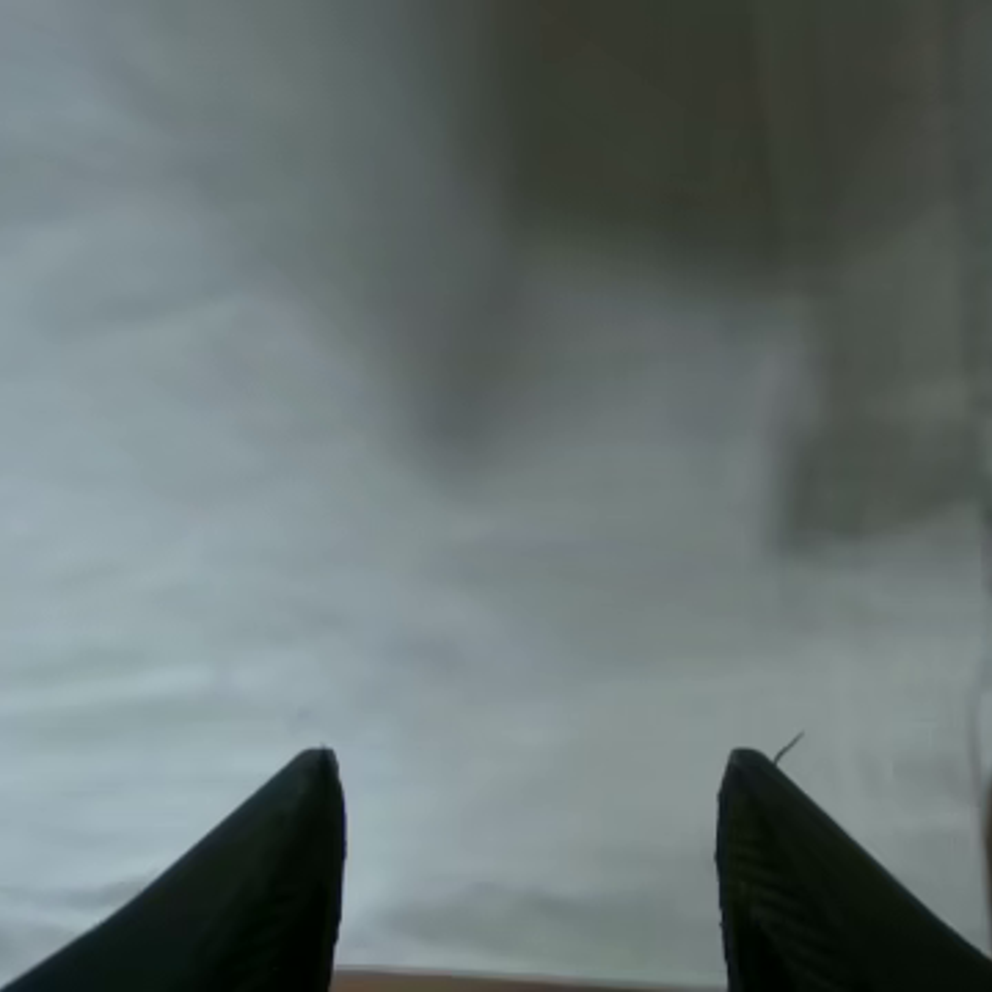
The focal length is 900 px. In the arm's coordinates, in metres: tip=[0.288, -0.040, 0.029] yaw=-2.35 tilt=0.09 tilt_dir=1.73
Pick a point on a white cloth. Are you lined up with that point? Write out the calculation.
White cloth: pixel (230, 425)
Spot straight below the gripper: (548, 589)
Offset right in the picture ≈ -0.045 m
Offset up in the picture ≈ 0.024 m
Picture right, in the arm's axes = (cos(yaw), sin(yaw)) = (cos(-2.35), sin(-2.35)) = (-0.703, -0.711)
Picture up, in the arm's axes = (-sin(yaw), cos(yaw)) = (0.711, -0.703)
Move = offset right × picture right + offset up × picture up = -0.045 × (-0.703, -0.711) + 0.024 × (0.711, -0.703) = (0.049, 0.015) m
Goal = tip + move = (0.288, -0.040) + (0.049, 0.015) = (0.337, -0.025) m
Distance to move = √(0.049² + 0.015²) = 0.051 m
Lined up (within 0.02 m)? 0.051 ≥ 0.02, so no
